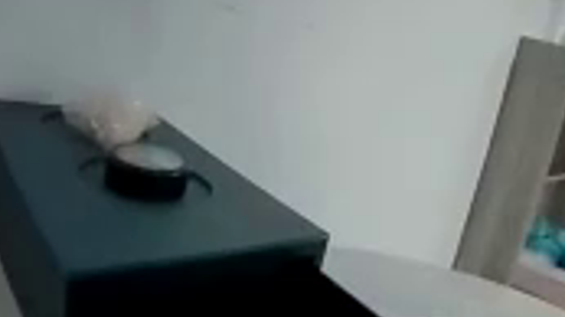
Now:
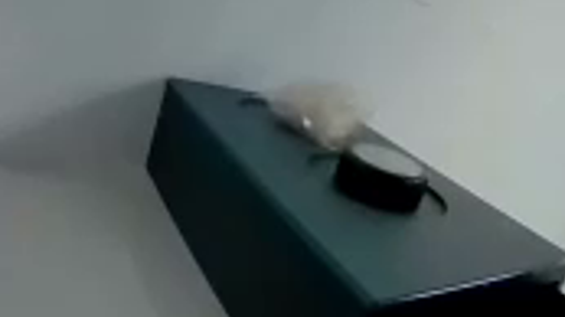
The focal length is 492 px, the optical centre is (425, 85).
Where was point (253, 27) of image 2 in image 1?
[59, 47]
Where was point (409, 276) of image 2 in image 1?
[125, 255]
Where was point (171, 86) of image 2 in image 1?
out of view
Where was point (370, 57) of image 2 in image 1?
[185, 64]
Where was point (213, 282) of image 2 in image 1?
[10, 277]
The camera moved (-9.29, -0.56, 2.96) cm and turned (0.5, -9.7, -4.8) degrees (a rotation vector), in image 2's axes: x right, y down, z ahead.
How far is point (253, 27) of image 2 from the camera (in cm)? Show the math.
Match in image 1: (59, 47)
Lens distortion: too large to triangulate
Estimated depth ≈ 33.4 cm
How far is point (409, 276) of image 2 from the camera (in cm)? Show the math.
Match in image 1: (125, 255)
Lens distortion: too large to triangulate
Estimated depth ≈ 17.1 cm
